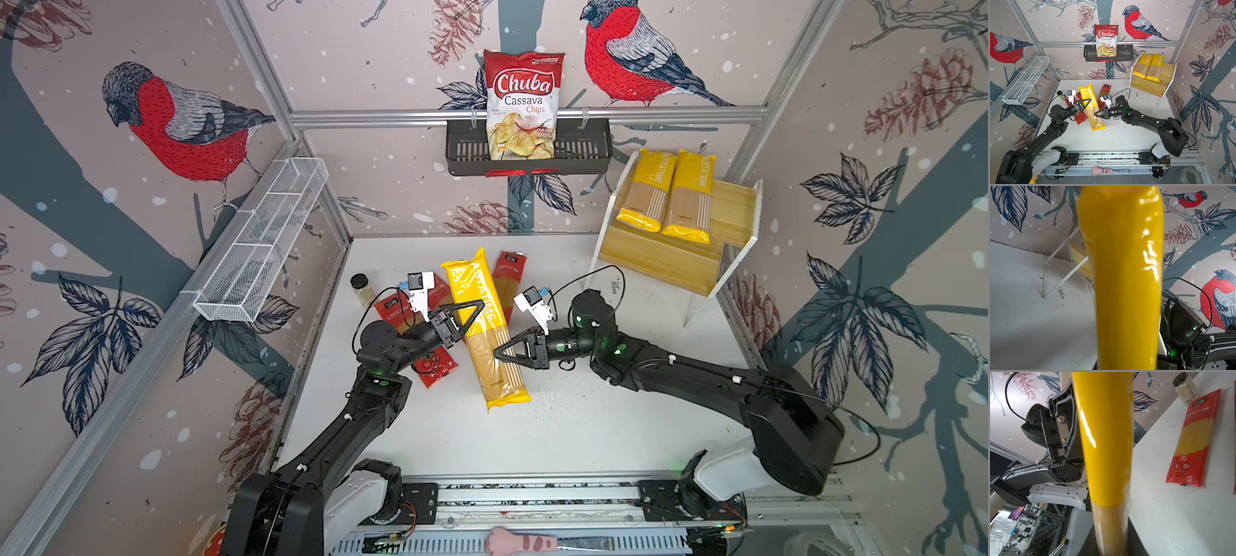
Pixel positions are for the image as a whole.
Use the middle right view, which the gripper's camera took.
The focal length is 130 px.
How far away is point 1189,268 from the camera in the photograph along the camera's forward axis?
69.7 centimetres

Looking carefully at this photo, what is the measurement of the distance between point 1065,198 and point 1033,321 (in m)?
0.462

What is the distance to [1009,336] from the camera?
332 millimetres

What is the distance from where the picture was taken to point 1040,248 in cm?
66.7

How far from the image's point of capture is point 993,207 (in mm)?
443

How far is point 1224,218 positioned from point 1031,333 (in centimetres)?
96.3

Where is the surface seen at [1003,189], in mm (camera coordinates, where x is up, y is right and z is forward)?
(256, -335, 424)

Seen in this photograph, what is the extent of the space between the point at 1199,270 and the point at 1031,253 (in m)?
0.839

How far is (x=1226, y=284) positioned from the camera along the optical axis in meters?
0.630

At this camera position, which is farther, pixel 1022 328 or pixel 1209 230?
pixel 1209 230

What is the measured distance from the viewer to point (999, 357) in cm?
29.4

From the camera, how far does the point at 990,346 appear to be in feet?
0.969

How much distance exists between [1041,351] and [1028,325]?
7.6 cm

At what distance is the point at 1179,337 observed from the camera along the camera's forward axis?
0.237 metres

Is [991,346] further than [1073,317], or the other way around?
[1073,317]

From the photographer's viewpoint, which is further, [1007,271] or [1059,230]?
[1059,230]

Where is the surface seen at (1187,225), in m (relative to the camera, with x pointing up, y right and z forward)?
(0.285, 0.431, 0.709)

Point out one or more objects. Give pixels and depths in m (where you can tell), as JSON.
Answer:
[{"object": "yellow packet", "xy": [1126, 281]}, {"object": "white table", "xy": [1020, 321], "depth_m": 0.372}, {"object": "shelf", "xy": [1079, 259]}]
